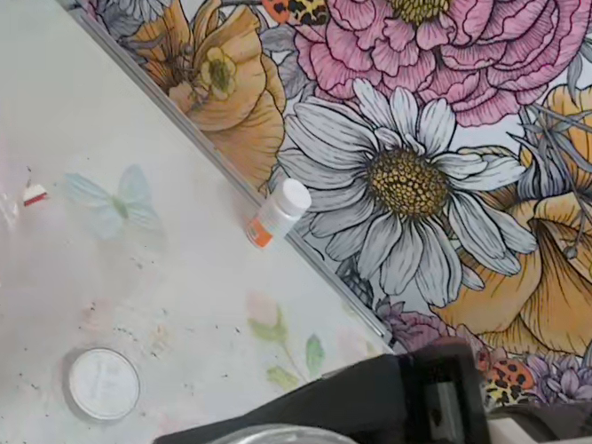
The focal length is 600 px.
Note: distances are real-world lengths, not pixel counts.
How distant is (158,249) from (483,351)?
470 millimetres

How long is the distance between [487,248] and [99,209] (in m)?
0.473

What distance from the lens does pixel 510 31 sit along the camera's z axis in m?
0.673

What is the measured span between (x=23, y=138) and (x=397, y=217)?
46.4 cm

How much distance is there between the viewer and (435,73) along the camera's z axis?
722 millimetres

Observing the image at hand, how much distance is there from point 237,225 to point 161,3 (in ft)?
1.036

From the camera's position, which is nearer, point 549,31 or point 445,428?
point 445,428

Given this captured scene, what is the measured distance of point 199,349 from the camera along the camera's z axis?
60.2cm

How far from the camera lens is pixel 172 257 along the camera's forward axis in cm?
65.2

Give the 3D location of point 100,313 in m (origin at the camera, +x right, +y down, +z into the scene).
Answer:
(-0.190, 0.084, 0.558)

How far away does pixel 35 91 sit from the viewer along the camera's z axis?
682 mm

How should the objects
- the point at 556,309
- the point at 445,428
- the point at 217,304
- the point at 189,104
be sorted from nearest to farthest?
1. the point at 445,428
2. the point at 217,304
3. the point at 556,309
4. the point at 189,104

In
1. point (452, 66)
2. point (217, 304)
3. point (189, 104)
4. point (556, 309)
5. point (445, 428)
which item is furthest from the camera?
point (189, 104)

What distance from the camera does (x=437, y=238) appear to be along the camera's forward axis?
0.797 m

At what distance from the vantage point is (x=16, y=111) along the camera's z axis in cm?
64.7

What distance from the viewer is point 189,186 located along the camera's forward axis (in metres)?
0.738

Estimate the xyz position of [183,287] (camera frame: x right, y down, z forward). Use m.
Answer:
(-0.125, 0.069, 0.639)

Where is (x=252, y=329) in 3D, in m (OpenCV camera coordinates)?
(-0.051, 0.115, 0.661)

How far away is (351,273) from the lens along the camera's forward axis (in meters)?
0.875

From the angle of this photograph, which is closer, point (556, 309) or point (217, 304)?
point (217, 304)

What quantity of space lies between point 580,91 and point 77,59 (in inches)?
22.67

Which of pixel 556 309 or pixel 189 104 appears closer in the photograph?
pixel 556 309

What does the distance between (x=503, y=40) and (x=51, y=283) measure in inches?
20.53
